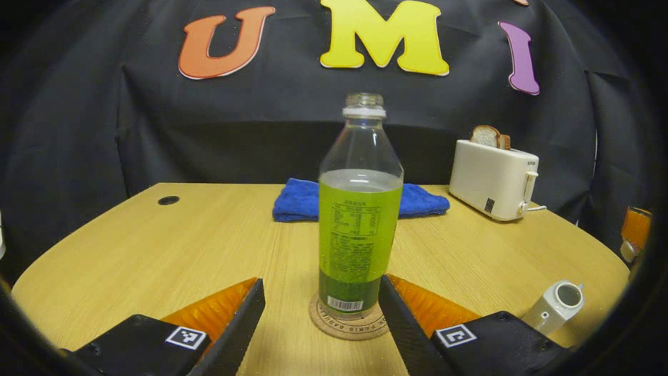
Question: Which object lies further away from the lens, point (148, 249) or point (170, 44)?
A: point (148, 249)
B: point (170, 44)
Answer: B

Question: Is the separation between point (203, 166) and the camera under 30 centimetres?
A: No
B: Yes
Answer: A

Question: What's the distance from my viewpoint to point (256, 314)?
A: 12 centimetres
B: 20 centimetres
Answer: A

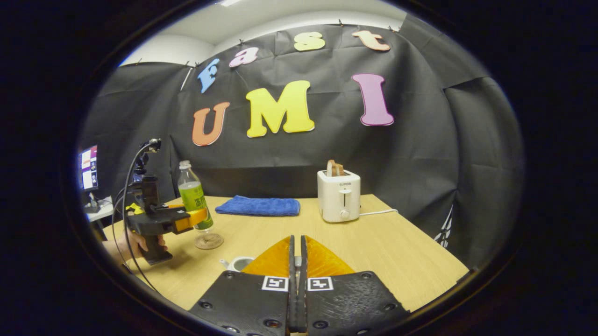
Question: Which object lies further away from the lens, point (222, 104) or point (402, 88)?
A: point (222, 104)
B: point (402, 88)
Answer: A

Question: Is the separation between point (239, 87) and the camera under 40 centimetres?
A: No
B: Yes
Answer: A

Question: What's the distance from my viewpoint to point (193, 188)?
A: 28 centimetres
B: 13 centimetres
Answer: A

